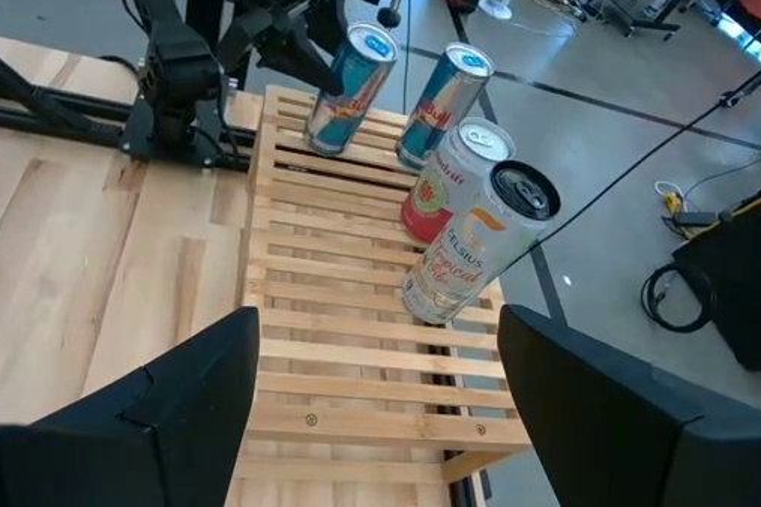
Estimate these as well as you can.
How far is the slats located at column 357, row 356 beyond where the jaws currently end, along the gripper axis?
245 millimeters
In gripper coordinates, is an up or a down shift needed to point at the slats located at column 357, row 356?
down
